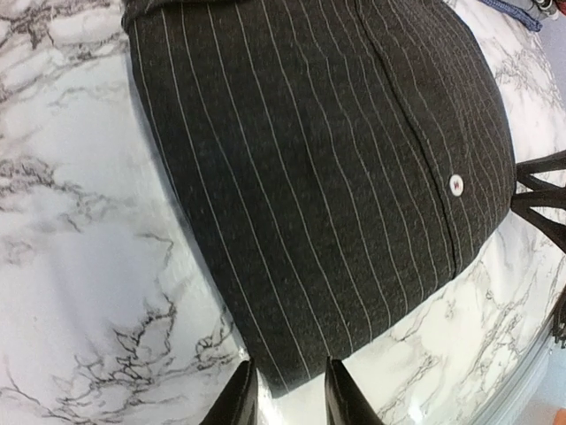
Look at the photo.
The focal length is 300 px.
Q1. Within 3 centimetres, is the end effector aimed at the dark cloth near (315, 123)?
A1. no

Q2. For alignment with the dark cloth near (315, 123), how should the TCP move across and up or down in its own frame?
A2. Move 1.1 centimetres right and 7.2 centimetres up.

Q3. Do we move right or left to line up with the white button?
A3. It's right for the white button.

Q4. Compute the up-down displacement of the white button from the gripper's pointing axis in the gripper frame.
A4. Looks like 4.2 centimetres up.

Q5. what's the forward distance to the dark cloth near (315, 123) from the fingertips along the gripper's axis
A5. About 7.4 centimetres.

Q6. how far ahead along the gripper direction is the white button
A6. Approximately 8.3 centimetres.

